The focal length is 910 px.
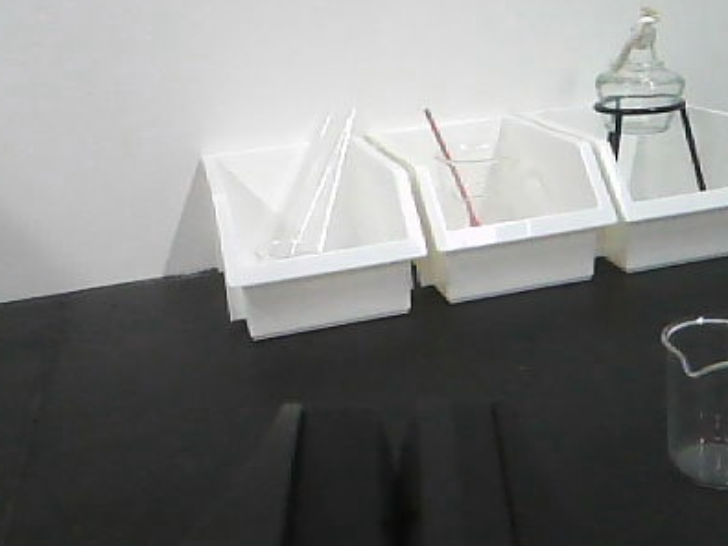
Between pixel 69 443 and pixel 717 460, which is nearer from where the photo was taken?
pixel 717 460

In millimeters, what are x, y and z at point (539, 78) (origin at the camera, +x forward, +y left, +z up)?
(917, -179, 199)

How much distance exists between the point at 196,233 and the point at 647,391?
478 millimetres

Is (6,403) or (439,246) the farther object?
(439,246)

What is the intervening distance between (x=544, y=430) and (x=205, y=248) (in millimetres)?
455

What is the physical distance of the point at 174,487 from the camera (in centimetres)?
51.9

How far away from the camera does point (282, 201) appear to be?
0.881 m

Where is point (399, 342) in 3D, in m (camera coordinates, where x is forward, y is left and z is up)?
(0.677, -0.026, -0.051)

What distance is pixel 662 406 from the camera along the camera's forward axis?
0.547m

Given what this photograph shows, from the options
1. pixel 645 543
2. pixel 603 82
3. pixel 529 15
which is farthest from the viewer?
pixel 529 15

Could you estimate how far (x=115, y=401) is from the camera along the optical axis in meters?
0.633

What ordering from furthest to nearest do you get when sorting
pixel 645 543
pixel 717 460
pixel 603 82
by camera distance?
pixel 603 82
pixel 717 460
pixel 645 543

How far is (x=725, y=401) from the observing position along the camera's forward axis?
0.441m

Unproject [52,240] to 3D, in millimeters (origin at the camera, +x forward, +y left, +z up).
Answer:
(856, 287, 30)

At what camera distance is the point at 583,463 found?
49.6 centimetres

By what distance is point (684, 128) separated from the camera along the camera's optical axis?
824mm

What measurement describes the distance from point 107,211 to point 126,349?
190mm

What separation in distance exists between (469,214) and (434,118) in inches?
4.75

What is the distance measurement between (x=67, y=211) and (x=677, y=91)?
56.3 centimetres

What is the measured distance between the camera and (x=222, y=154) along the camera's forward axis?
865mm

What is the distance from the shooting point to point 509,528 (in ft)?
0.294

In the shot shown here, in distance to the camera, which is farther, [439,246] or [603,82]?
[603,82]
